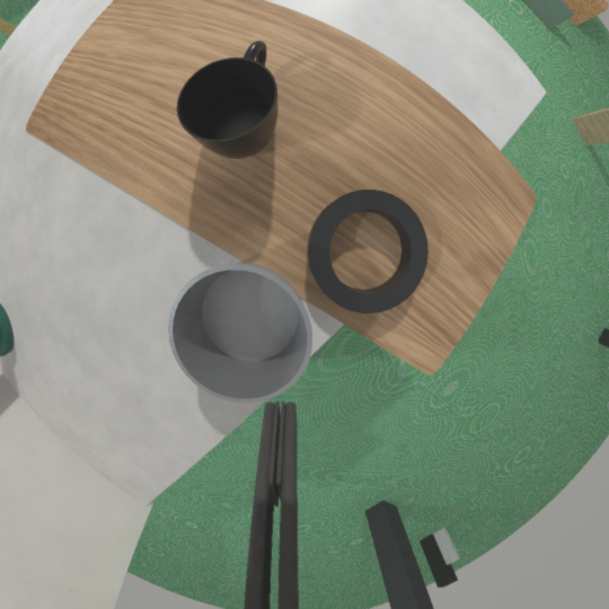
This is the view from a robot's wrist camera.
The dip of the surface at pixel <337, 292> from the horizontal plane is 0 degrees.
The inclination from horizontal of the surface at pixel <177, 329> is 84 degrees.
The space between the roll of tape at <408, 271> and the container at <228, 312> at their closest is 1.9cm.
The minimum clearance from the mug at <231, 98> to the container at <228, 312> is 9.0cm.
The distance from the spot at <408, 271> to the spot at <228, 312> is 17.7cm.
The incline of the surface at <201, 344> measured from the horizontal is 84 degrees.
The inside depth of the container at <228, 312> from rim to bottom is 6.2cm.
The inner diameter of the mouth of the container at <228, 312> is 10.8cm.
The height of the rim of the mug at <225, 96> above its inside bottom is 6.3cm.
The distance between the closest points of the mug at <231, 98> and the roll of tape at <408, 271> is 7.9cm.
